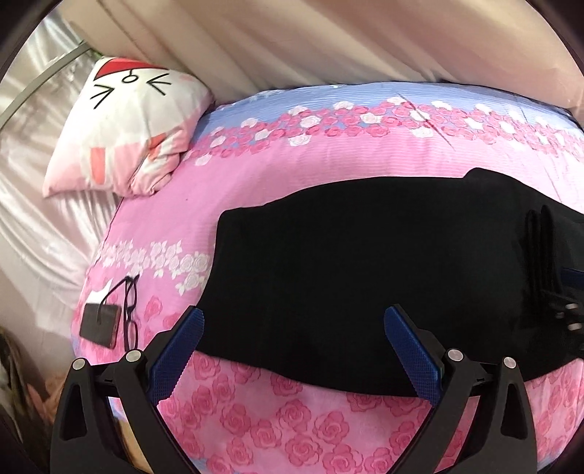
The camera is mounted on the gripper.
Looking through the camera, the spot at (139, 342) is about 239 mm away.
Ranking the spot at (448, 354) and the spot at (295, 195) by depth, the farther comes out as the spot at (295, 195).
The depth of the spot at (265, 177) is 319 mm.
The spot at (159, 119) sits 359 mm from the camera.
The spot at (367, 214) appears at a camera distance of 212 mm.
